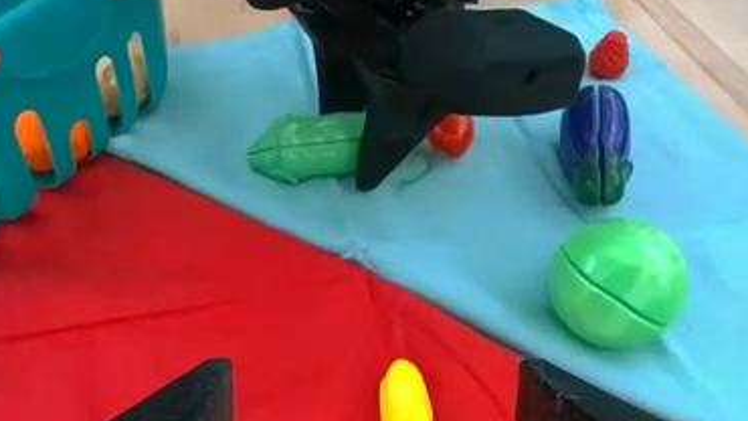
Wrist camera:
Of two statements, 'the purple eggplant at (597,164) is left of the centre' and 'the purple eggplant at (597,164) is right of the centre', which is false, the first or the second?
The first.
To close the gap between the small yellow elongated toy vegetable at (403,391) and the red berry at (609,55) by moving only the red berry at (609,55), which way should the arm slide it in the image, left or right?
Left.
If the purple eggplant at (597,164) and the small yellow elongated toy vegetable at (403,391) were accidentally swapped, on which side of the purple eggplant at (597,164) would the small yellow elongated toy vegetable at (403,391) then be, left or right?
Right.
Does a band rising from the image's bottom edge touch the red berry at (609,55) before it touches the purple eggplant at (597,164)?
No.
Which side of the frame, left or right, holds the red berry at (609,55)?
Right.
